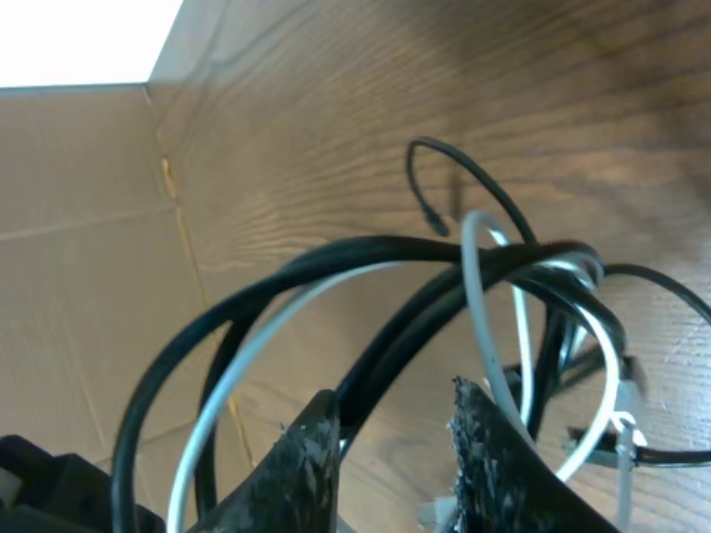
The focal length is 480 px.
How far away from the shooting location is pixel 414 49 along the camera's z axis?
12.17 inches

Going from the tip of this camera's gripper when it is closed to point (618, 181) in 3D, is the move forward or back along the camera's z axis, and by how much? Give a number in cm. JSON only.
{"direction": "forward", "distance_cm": 12.6}

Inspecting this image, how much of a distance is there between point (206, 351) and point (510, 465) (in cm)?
89.6

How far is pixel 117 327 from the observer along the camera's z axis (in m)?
0.826

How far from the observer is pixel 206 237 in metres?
0.793

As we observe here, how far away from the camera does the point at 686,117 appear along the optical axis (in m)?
0.191

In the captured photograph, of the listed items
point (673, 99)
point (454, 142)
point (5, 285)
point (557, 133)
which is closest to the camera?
point (673, 99)

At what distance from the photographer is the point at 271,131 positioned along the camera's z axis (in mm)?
507

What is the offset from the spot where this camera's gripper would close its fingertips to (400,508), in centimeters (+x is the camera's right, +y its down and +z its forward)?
(4.1, 21.1, 38.9)

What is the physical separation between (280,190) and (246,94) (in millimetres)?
114

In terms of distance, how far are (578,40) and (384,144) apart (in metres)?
0.163

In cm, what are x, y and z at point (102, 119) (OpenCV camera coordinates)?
(-42.5, -24.9, 83.1)

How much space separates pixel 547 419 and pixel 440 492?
16.5 cm

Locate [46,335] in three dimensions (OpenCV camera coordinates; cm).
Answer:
(-48.0, 10.7, 77.4)

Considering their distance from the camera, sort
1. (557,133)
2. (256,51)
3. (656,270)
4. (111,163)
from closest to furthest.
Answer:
(656,270) → (557,133) → (256,51) → (111,163)

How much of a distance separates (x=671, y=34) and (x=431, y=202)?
0.564ft

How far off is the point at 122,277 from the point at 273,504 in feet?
2.840

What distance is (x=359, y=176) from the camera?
1.304 feet

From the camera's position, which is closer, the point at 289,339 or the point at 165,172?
the point at 289,339

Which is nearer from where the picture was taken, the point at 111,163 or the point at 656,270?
the point at 656,270

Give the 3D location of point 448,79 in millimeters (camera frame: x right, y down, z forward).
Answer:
(57, -115, 292)

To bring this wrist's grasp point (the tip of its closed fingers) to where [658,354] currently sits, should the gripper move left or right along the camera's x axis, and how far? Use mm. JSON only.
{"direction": "right", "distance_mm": 143}

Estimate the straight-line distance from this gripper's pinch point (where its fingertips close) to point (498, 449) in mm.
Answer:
33

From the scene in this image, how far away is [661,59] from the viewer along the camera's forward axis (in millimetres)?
193

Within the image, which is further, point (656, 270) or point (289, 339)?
point (289, 339)

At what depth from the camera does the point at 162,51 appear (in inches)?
29.06

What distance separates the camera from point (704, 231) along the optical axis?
195 mm
